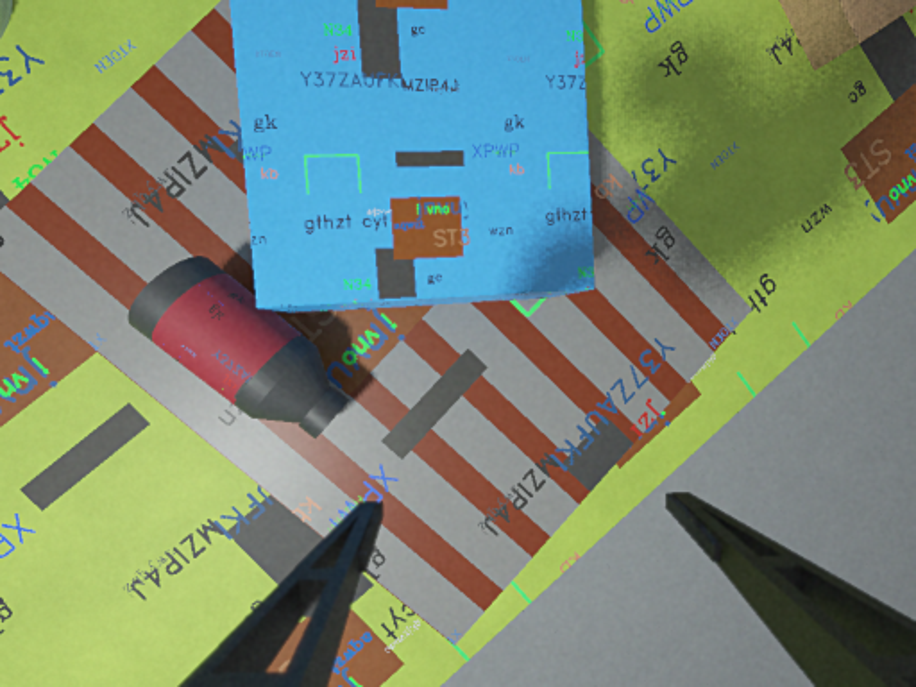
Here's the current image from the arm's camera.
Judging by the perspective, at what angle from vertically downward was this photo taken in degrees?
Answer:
8
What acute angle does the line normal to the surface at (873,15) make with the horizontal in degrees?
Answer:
90
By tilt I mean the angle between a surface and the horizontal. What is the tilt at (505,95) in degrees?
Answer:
0
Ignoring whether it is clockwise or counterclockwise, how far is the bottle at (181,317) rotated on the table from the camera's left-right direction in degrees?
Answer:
41
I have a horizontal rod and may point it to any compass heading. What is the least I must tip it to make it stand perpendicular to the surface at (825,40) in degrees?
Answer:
0
